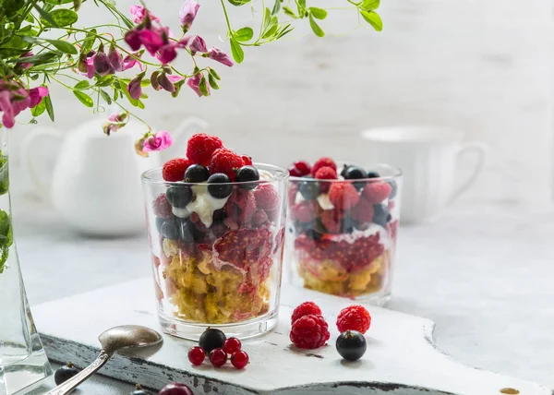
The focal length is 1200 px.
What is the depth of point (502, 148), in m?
1.28
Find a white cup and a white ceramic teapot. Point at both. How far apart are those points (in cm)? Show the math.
White cup: at (424, 165), depth ~ 110.8 cm
White ceramic teapot: at (98, 173), depth ~ 104.3 cm
Offset across the image ~ 29.2 cm
Depth offset = 110.8 - 104.3 = 6.5 cm
Total distance = sqrt(offset across the image**2 + depth offset**2) = sqrt(29.2**2 + 6.5**2) = 29.9 cm
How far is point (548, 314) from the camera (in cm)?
80.1
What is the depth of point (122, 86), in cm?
63.1
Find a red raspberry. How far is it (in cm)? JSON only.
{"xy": [309, 331], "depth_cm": 66.6}
